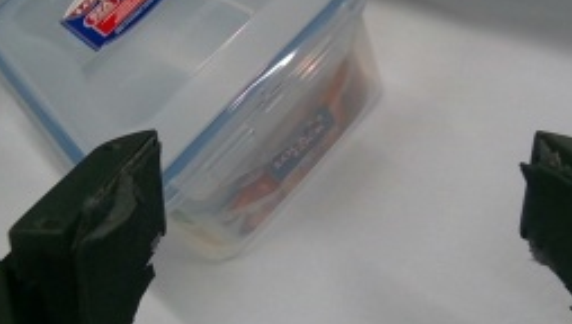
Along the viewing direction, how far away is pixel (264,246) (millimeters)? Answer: approximately 211 millimeters
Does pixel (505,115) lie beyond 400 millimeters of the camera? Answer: no
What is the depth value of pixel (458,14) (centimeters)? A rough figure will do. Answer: approximately 23 centimeters
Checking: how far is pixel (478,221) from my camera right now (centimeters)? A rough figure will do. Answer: approximately 18 centimeters
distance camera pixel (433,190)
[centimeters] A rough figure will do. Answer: approximately 19 centimeters
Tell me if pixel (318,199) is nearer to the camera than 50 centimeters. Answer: yes
